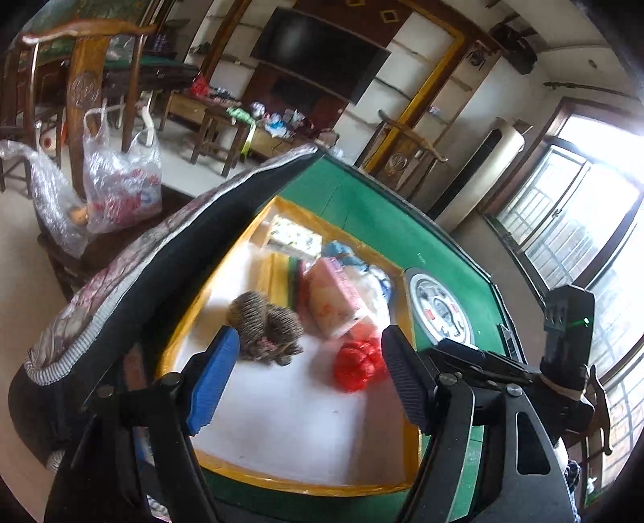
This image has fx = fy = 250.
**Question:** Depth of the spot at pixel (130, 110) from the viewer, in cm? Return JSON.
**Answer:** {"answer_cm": 46.7}

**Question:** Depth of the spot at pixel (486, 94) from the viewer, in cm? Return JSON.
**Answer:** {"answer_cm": 143.6}

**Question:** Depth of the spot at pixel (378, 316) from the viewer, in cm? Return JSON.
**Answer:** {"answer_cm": 26.4}

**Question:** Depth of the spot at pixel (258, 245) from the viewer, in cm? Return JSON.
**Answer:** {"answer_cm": 29.5}

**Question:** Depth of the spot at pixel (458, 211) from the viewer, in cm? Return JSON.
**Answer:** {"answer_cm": 192.8}

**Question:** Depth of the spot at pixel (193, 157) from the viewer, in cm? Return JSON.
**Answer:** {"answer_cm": 162.6}

